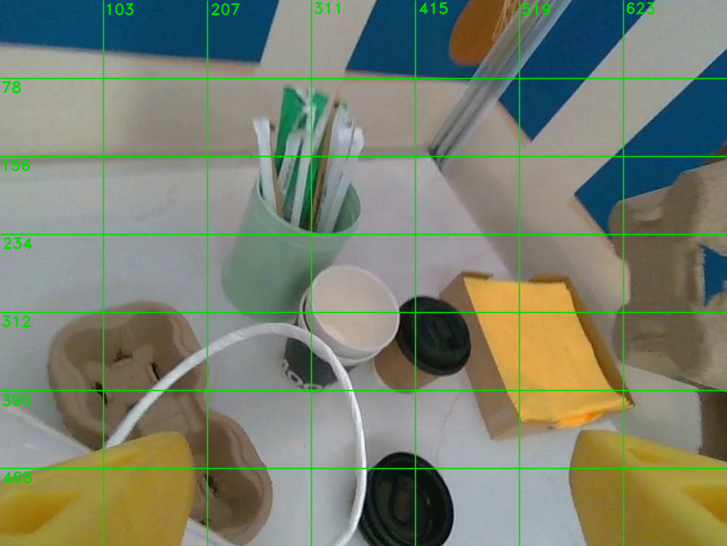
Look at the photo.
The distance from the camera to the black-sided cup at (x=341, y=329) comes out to 17.0 inches.
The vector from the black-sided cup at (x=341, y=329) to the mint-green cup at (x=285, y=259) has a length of 3.6 inches.
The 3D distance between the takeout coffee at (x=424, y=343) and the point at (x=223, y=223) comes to 11.3 inches.
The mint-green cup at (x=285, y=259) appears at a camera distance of 18.6 inches.
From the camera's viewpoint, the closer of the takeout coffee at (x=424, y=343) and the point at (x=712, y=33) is the takeout coffee at (x=424, y=343).
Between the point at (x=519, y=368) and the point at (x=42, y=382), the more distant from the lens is the point at (x=519, y=368).
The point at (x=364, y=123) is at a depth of 31.0 inches.
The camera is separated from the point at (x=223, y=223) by 24.0 inches.
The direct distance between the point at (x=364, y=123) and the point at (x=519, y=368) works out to 17.2 inches.
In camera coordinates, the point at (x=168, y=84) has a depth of 22.5 inches.
